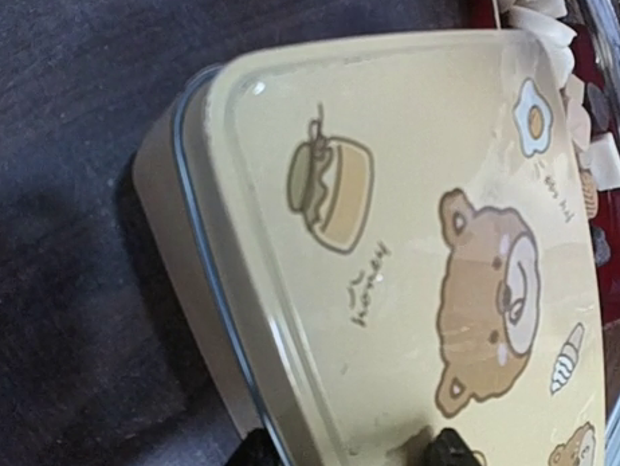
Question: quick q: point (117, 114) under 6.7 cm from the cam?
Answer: no

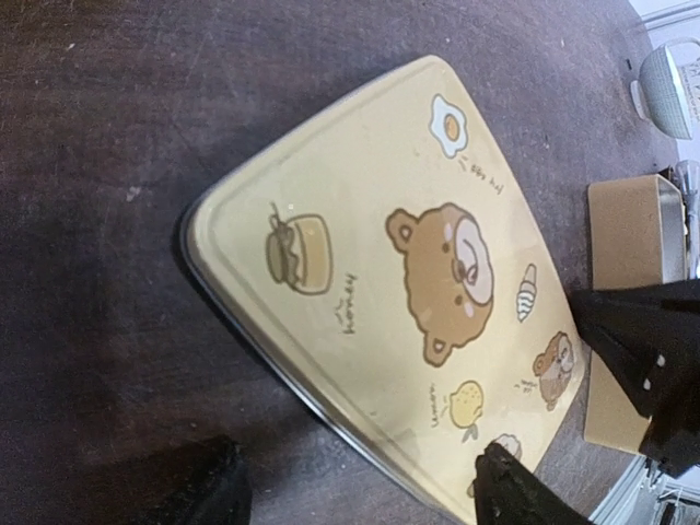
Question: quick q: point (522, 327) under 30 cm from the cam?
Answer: yes

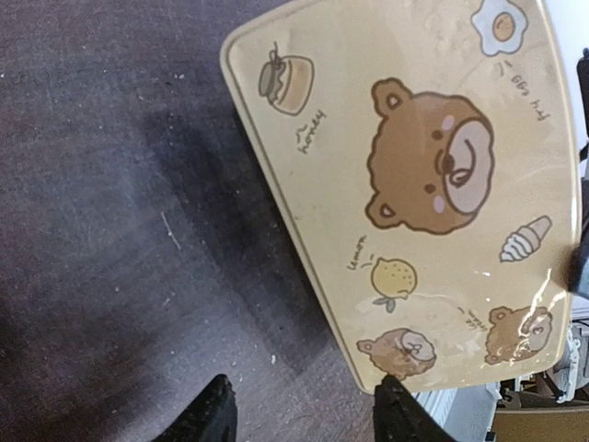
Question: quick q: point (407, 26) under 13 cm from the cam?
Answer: yes

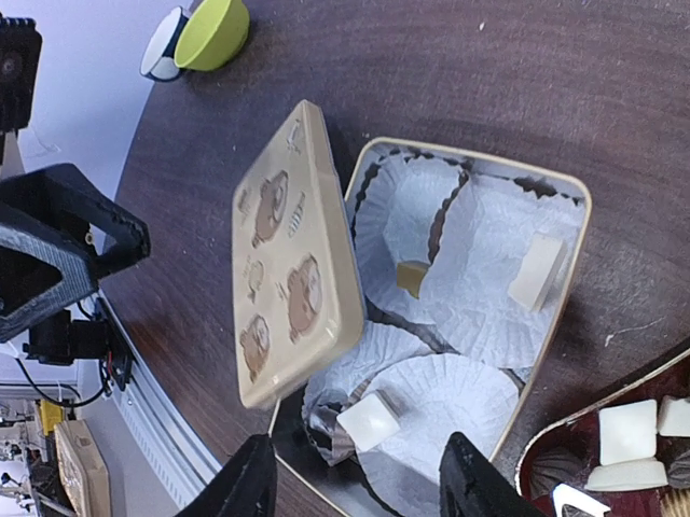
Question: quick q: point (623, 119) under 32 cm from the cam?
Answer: yes

